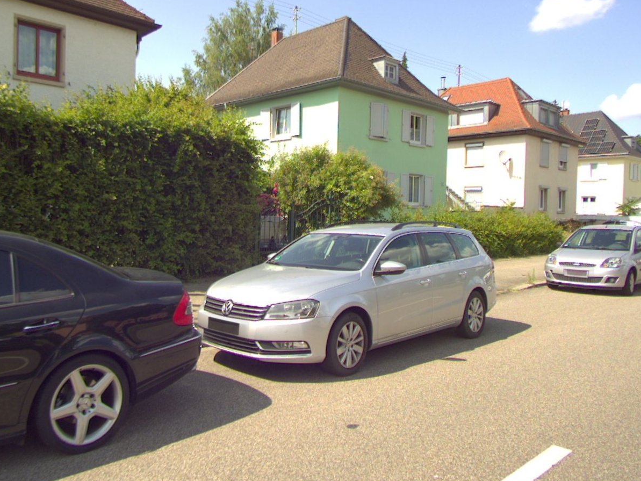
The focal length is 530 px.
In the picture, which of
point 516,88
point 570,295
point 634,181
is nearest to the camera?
point 570,295

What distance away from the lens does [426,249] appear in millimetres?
6715

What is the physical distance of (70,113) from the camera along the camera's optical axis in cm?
874

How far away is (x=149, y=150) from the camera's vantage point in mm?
10109

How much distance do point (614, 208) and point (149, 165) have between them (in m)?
50.5

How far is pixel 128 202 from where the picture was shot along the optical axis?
958cm

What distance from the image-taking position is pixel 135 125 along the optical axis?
376 inches

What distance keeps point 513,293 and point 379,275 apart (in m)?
6.93

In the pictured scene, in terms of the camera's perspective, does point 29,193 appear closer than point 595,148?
Yes

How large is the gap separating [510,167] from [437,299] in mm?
33233

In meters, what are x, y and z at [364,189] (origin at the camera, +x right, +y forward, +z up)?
(1.14, 14.78, 1.32)

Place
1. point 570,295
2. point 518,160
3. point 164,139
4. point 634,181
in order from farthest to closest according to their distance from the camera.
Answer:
point 634,181
point 518,160
point 570,295
point 164,139

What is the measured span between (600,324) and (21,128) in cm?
950

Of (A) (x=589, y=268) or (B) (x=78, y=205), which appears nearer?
(B) (x=78, y=205)

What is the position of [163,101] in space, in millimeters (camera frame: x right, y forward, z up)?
(-3751, 12256, 3194)

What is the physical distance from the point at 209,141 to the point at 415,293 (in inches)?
249

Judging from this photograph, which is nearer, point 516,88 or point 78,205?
point 78,205

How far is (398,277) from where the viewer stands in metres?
6.08

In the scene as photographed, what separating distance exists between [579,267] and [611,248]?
84 cm

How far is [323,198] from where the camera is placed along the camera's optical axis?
1581 centimetres

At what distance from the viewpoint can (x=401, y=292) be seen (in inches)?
238

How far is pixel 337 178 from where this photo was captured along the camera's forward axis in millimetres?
15226

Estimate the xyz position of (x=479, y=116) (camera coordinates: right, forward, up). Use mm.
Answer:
(11046, 39792, 8509)
